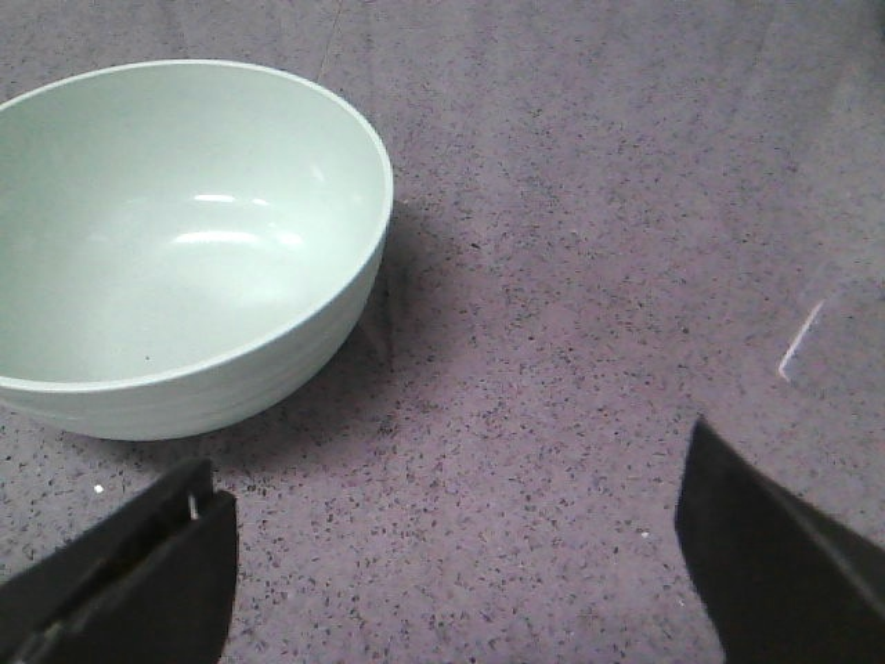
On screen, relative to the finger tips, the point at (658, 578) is lower.
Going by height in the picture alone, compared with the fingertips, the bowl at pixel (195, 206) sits higher.
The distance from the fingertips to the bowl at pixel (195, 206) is 30 centimetres.
